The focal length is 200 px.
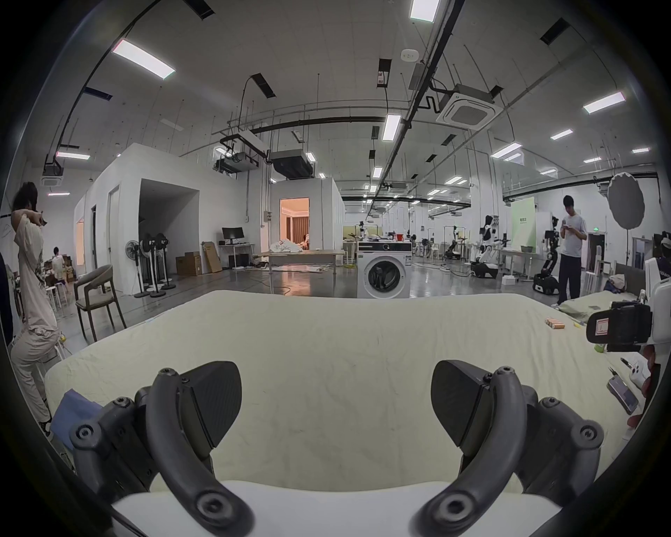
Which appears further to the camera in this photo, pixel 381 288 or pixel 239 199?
pixel 239 199

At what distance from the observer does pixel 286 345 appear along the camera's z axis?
555 millimetres

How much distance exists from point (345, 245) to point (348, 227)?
1.009 meters

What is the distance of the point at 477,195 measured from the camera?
5540 millimetres

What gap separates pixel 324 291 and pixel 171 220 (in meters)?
5.266

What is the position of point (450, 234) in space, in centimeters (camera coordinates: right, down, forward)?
(490.8, -148.9, 751.4)

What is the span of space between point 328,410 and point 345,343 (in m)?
0.267

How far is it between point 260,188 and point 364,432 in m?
7.070

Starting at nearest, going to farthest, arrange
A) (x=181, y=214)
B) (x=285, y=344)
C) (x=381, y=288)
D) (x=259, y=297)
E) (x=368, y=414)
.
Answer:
(x=368, y=414) → (x=285, y=344) → (x=259, y=297) → (x=381, y=288) → (x=181, y=214)

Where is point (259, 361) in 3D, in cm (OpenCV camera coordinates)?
(-20.3, 24.4, 46.3)

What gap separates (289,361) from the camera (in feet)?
1.546

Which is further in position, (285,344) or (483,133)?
(483,133)

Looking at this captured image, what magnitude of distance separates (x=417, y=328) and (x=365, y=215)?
25.684ft

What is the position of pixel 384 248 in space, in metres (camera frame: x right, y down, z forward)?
(0.510, -0.213, 2.026)

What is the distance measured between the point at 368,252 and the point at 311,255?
0.591 metres

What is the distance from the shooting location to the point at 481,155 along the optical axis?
509.2 centimetres

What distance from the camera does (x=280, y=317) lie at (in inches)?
29.89

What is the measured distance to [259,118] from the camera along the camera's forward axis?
492.0 centimetres

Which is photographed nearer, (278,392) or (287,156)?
(278,392)

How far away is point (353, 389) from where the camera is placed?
37.0 cm

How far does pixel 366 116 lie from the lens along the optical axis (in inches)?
143.10

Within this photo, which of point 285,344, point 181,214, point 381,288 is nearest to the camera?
point 285,344

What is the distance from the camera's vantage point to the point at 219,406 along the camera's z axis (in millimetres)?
78
